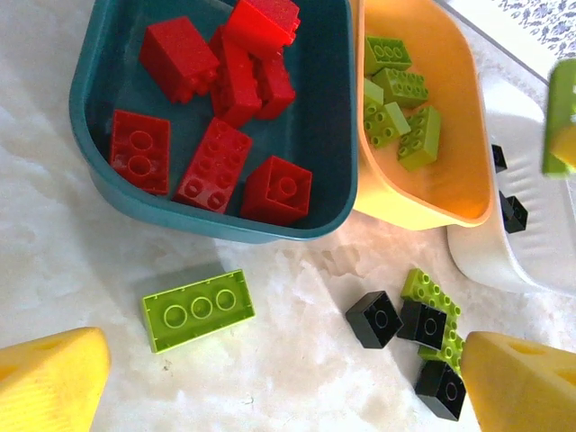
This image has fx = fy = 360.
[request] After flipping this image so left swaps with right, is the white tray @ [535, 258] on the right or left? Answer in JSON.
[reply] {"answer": "left"}
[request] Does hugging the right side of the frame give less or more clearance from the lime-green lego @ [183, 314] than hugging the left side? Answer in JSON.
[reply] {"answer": "more"}
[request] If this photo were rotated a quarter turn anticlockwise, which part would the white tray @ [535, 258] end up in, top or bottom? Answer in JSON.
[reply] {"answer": "top"}
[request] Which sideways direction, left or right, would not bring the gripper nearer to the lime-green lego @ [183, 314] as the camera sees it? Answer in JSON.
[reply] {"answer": "right"}
